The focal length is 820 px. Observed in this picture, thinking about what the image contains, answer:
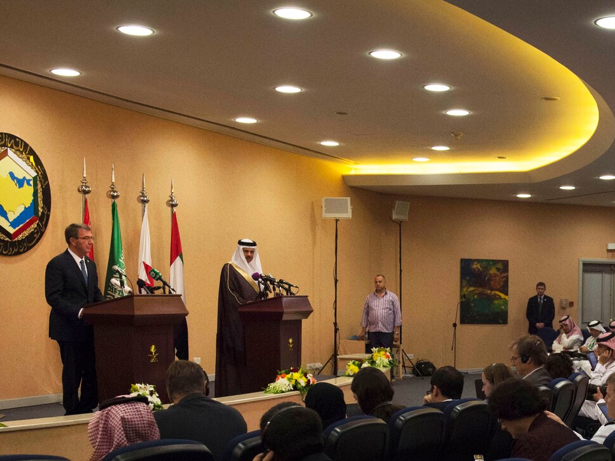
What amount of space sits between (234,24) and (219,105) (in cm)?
304

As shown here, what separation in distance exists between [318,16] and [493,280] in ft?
37.0

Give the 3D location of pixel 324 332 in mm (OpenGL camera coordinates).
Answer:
(278, -1657, -13306)

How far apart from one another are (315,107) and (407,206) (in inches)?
237

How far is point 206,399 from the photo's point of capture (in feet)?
13.1

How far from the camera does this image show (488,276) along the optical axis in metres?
16.2

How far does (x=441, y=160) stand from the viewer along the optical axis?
13.6m

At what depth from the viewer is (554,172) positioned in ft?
41.3

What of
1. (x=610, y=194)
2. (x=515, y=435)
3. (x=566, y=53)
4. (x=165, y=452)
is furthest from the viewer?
(x=610, y=194)

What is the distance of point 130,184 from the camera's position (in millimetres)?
9391

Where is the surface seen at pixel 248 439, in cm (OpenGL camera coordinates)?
(-23, -82, -323)

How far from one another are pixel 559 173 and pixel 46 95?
299 inches

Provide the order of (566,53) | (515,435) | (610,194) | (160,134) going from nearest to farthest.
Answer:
1. (515,435)
2. (566,53)
3. (160,134)
4. (610,194)

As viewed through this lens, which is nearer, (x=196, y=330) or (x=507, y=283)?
(x=196, y=330)

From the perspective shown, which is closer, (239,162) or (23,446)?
(23,446)

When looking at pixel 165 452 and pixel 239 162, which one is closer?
pixel 165 452

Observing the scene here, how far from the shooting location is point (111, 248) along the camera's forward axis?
869 centimetres

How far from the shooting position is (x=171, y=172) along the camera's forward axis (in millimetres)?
10041

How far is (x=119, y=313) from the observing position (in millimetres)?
5784

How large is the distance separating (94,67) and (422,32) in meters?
3.13

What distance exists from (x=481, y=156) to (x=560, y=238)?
480 cm

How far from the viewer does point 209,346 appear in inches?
419

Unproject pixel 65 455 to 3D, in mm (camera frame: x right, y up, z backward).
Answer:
(-1523, -1419, -5174)
